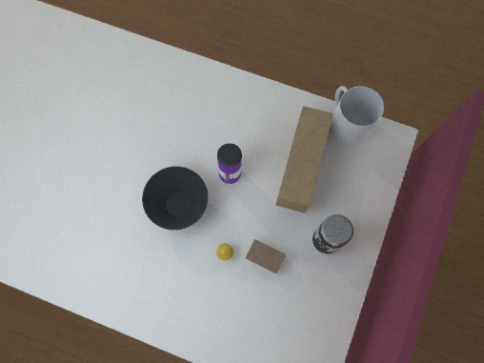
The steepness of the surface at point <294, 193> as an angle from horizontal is 0 deg.
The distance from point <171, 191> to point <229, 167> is 7 inches.
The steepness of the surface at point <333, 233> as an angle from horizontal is 0 deg.
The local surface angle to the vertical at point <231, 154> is 90 deg.
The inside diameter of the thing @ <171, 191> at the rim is 6 inches.
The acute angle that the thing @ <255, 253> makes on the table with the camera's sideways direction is 26 deg.
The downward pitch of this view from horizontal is 73 deg.
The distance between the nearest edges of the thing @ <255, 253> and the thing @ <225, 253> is 1 inch.
